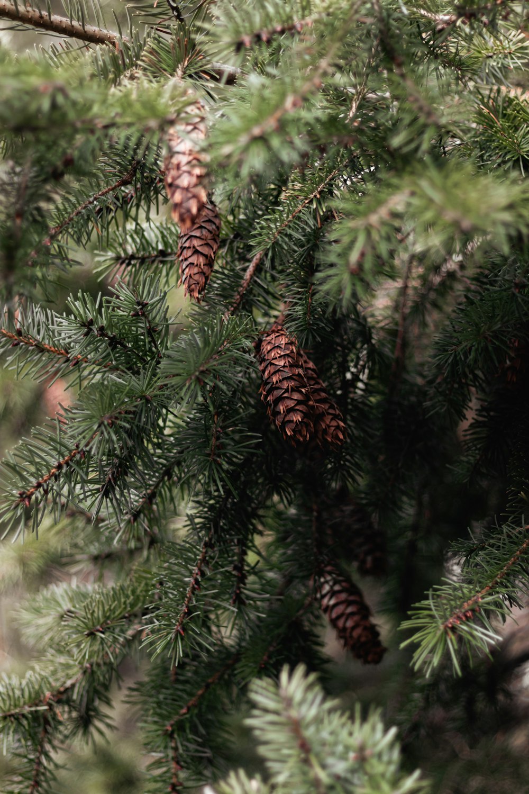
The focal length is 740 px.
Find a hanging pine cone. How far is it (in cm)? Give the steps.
Position in the image: (185, 168)
Edge pixels: (184, 230), (193, 103)
Size in pixels = sqrt((193 - 184)**2 + (230 - 103)**2) = 127 px
Physical size ~ 6.6 cm
Distance = focal length * physical size / size in pixels = 740 * 6.6 / 127 = 38.5 cm
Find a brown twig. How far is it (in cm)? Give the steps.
Position in the image: (276, 235)
Edge pixels: (224, 317), (335, 168)
Size in pixels = sqrt((335 - 224)**2 + (317 - 168)**2) = 186 px
Physical size ~ 13.1 cm
Distance = focal length * physical size / size in pixels = 740 * 13.1 / 186 = 52.1 cm
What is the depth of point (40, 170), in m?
0.379
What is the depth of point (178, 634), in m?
0.471
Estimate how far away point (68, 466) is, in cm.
45.0
